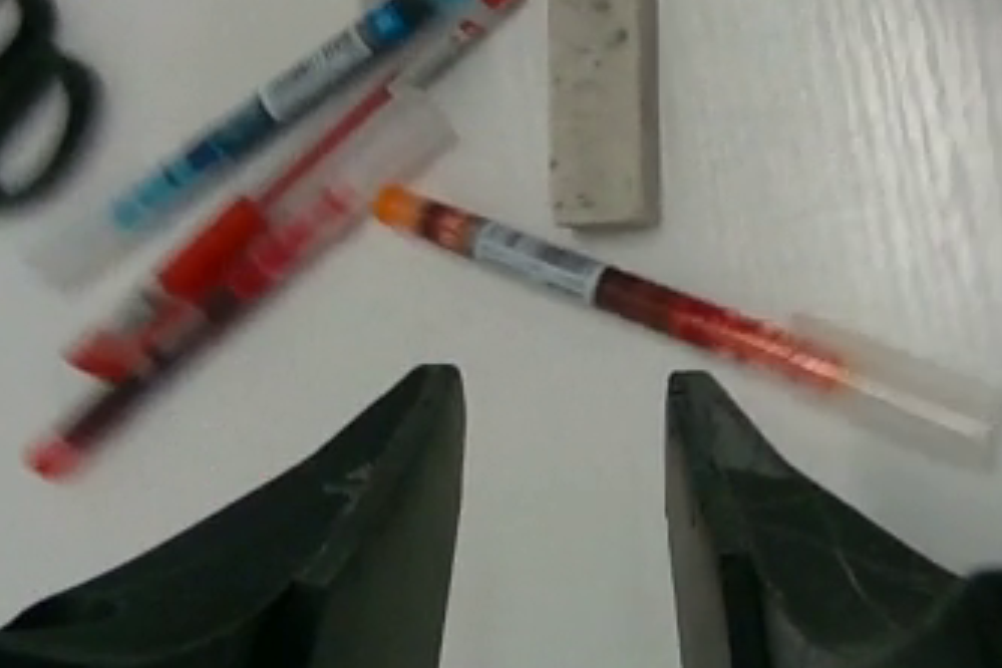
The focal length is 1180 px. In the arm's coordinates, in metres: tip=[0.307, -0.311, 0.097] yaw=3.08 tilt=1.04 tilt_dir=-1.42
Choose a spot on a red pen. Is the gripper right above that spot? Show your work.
Red pen: at (151, 317)
Going straight down, the gripper lands at: (743, 398)
Offset right in the picture ~ -0.148 m
Offset up in the picture ~ 0.022 m
Picture right, in the arm's axes = (cos(yaw), sin(yaw)) = (cos(3.08), sin(3.08)) = (-0.998, 0.062)
Picture up, in the arm's axes = (-sin(yaw), cos(yaw)) = (-0.062, -0.998)
Move = offset right * picture right + offset up * picture up = -0.148 * (-0.998, 0.062) + 0.022 * (-0.062, -0.998) = (0.146, -0.031) m
New position = tip + move = (0.307, -0.311) + (0.146, -0.031) = (0.453, -0.342) m
Distance to move = sqrt(0.146**2 + (-0.031)**2) = 0.149 m
Lined up (within 0.02 m)? 0.149 >= 0.02, so no
